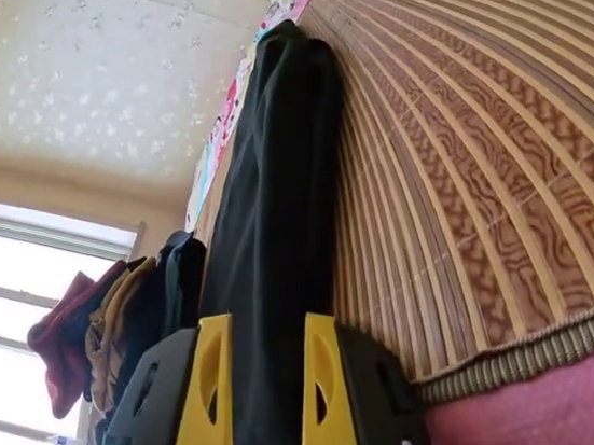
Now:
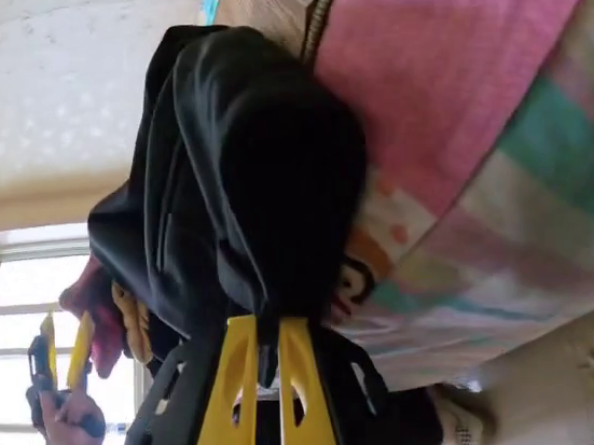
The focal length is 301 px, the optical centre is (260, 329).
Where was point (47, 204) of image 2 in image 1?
[42, 187]
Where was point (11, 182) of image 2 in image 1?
[13, 153]
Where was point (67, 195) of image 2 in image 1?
[63, 184]
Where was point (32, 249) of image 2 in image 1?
[13, 228]
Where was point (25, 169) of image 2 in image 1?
[30, 145]
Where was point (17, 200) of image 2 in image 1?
[14, 174]
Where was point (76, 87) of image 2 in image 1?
[104, 80]
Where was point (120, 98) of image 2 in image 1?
[144, 105]
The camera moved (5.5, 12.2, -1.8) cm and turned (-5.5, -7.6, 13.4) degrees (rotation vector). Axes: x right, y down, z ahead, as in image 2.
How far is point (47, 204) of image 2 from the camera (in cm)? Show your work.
In image 1: (42, 187)
Lens distortion: too large to triangulate
Estimated depth ≈ 188.9 cm
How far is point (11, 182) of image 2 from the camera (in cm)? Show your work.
In image 1: (13, 153)
Lens distortion: too large to triangulate
Estimated depth ≈ 167.7 cm
